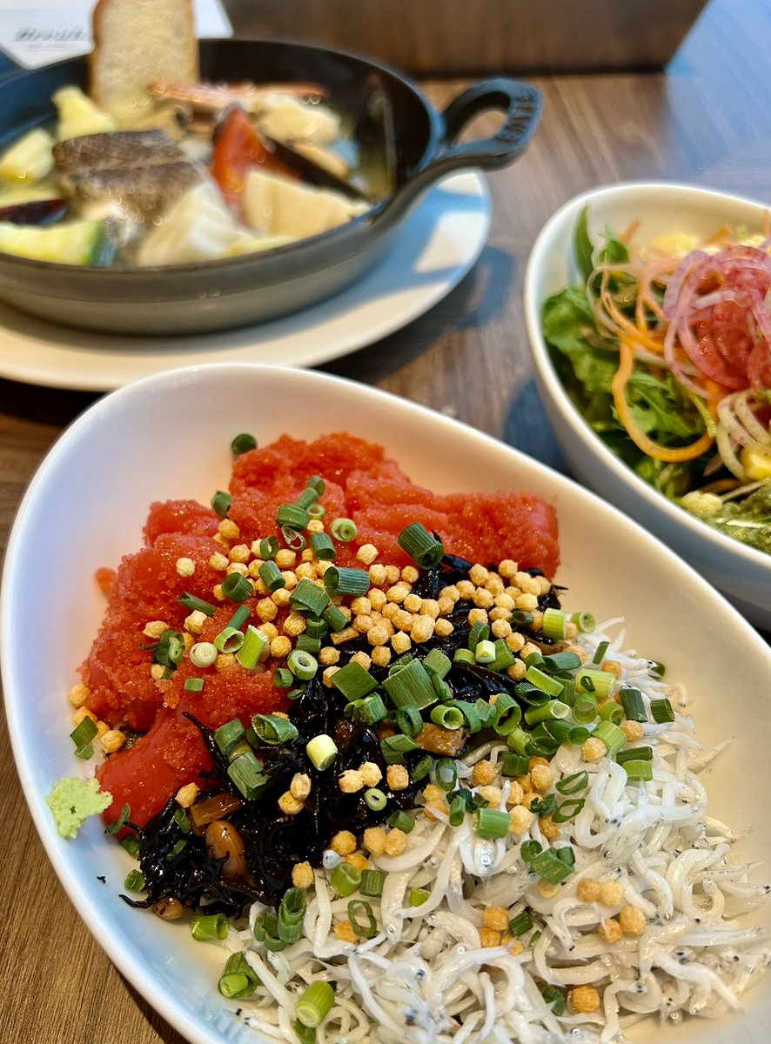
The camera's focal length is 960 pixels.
The skillet handle seen at column 480, row 147 and the tomato slice seen at column 240, row 155: how much farther off is the second one? Roughly is fine.
Answer: 3 inches
the depth at the shredded carrot seen at column 633, row 424? Roughly is fine.
Answer: 11 inches
Which is closest to the camera between the surface at column 81, row 502 and the black hijiki seaweed?
Answer: the black hijiki seaweed
Measure how far the skillet handle seen at column 480, row 147 and the tomato slice seen at column 240, row 155 are from each other. Roughly is fine.
Answer: 5 inches
Of the surface at column 549, row 852 and the red fish roe, which sits deeper in the scene?
Answer: the red fish roe
The surface at column 554, row 643 or the surface at column 429, row 36: which one is nearer the camera?
Answer: the surface at column 554, row 643
Using depth, how far is the black hijiki seaweed seen at column 326, row 793 from the shredded carrot seen at column 633, row 424? Roughly is fine.
Answer: 5 inches
what is distance between the surface at column 549, row 852 and the red fish roe seen at column 202, row 576
Roughly is fine.
Answer: 4 inches
